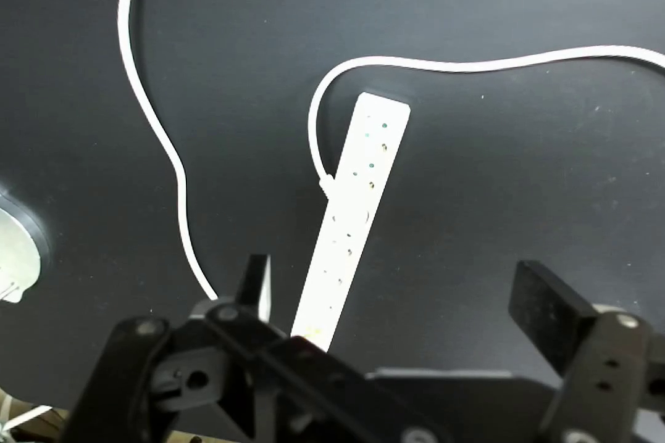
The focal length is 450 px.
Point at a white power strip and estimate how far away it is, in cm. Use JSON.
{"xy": [381, 115], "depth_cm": 43.9}
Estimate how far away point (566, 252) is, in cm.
47.4
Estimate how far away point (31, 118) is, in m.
0.534
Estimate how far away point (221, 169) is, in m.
0.513
